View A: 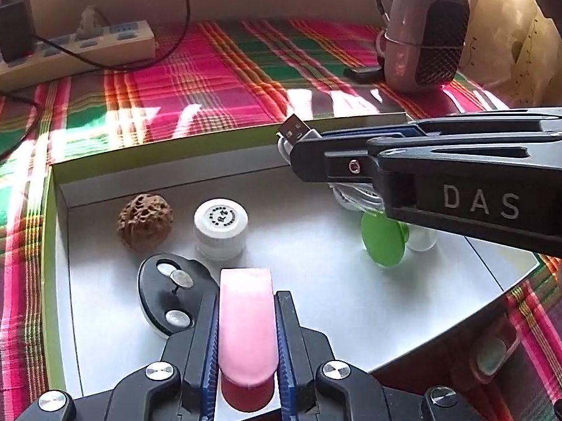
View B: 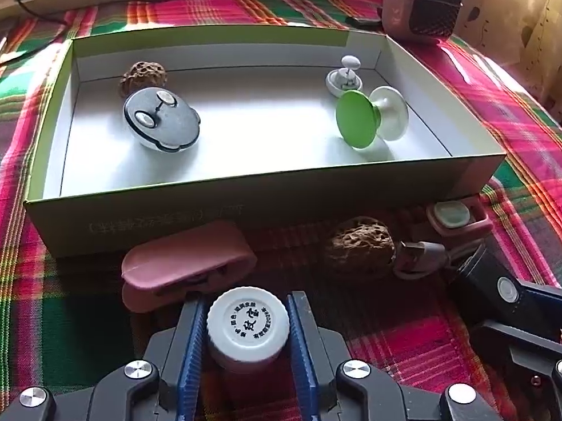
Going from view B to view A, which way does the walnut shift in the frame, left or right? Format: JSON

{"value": "left"}

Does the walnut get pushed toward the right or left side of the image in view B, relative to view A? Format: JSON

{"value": "right"}

